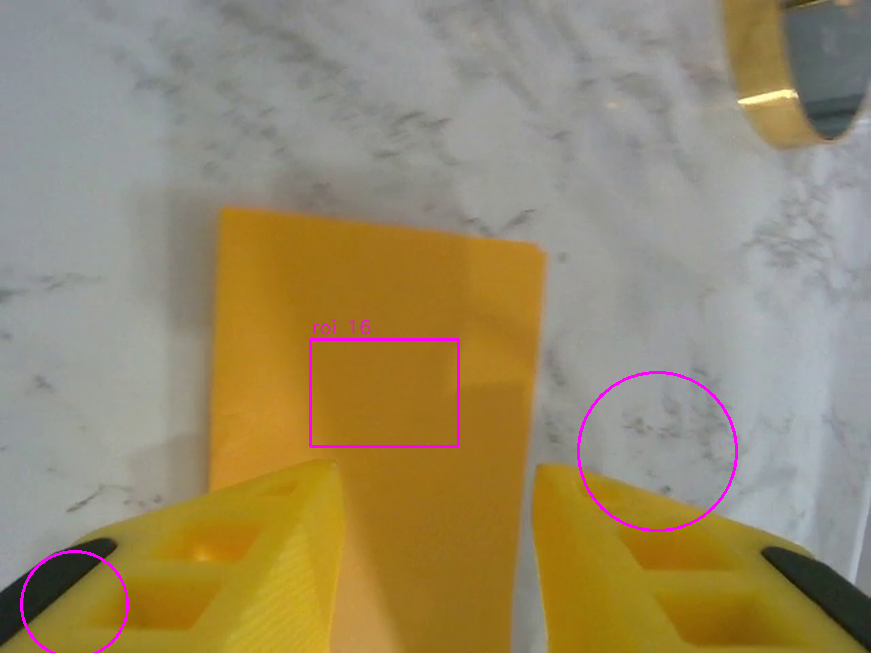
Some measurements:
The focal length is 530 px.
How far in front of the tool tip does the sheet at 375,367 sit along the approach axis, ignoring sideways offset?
Roughly 1.5 inches
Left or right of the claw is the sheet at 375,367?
Left
